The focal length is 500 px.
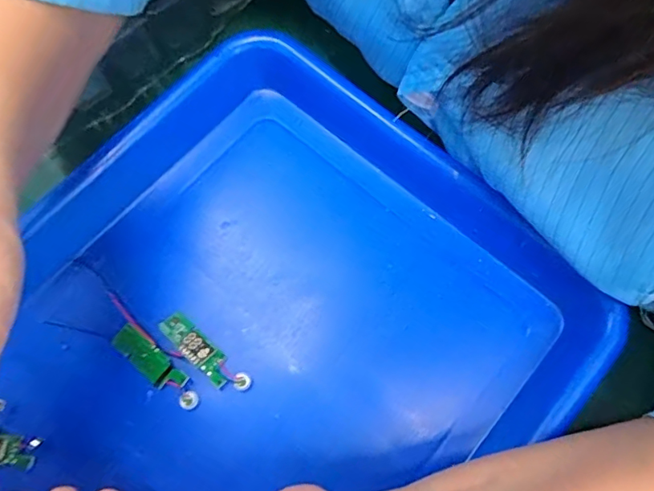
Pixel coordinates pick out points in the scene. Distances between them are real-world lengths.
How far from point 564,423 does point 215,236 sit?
7.35 inches

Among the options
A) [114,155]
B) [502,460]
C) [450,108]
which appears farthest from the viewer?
[114,155]

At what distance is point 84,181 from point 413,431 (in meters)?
0.200

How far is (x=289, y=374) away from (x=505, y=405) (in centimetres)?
10.4

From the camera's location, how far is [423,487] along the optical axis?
0.550 feet

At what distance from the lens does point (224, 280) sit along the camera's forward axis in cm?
25.4

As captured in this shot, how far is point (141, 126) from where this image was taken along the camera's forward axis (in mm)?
261

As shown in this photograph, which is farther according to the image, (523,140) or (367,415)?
(367,415)

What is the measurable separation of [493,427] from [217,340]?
0.135 metres

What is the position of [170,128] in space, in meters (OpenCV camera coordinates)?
(-0.081, -0.061, 0.270)

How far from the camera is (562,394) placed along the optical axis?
20.3cm

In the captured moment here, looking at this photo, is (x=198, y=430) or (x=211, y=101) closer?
(x=198, y=430)

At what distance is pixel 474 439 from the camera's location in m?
0.221

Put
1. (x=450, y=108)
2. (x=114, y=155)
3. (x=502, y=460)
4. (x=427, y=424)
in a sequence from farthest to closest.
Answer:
(x=114, y=155), (x=427, y=424), (x=450, y=108), (x=502, y=460)

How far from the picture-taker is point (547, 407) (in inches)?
8.02

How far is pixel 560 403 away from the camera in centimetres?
20.1

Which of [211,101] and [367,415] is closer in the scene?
[367,415]

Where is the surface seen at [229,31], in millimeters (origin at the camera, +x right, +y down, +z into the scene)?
(-58, -128, 307)

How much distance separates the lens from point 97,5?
0.224 meters

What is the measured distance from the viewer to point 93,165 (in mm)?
256

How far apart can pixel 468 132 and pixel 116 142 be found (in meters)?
0.172

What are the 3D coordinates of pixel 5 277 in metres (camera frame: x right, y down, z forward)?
(-0.098, 0.010, 0.163)
